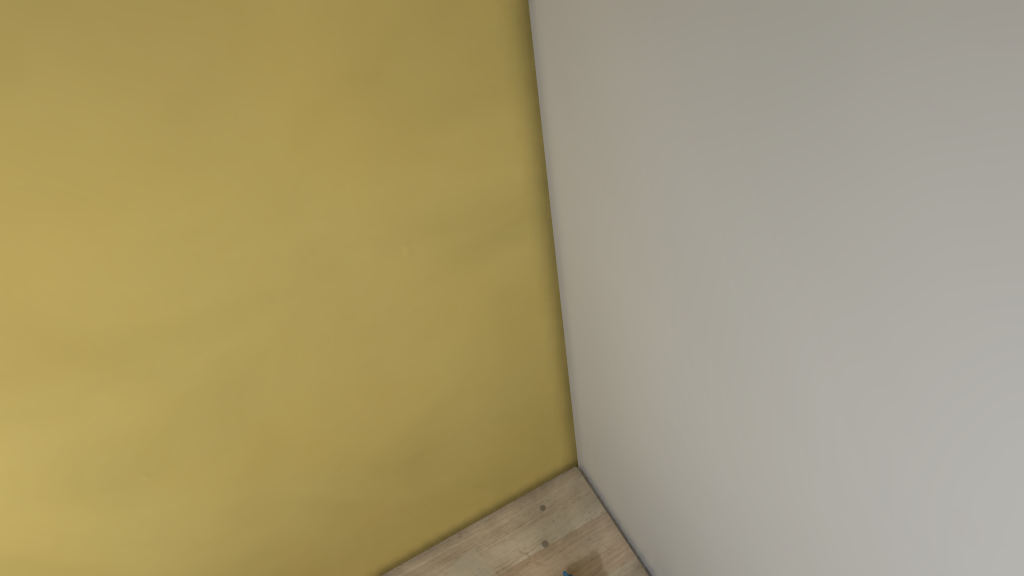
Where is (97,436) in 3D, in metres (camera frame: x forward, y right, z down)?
(0.984, -0.506, 0.181)

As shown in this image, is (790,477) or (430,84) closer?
(790,477)

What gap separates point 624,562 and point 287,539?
65.5 cm

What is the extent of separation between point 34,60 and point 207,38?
0.137m

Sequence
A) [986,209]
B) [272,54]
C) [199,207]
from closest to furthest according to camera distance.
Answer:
[986,209], [272,54], [199,207]

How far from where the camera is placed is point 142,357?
932 millimetres

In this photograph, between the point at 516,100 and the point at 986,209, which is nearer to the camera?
the point at 986,209

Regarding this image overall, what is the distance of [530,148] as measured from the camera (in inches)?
39.71

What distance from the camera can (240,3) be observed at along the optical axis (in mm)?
709

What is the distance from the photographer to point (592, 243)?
1.018 meters

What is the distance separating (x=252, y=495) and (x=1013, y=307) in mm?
1076

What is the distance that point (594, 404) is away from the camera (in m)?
1.378

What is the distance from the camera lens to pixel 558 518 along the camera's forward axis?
1.663 metres

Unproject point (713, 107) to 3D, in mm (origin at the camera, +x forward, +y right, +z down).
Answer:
(625, 156, -140)

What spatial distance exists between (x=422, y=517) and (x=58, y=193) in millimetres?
996

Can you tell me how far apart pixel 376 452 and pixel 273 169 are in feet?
2.015

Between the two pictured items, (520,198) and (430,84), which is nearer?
(430,84)

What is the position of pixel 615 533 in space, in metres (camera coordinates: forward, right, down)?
(1.631, 0.209, 0.496)

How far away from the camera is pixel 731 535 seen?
1.041 metres

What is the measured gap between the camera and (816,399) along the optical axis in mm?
685

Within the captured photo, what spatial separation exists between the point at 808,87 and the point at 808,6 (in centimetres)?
5.3

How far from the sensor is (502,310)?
1.216 m

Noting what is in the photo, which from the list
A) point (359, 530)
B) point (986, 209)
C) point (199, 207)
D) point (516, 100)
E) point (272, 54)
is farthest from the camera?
point (359, 530)
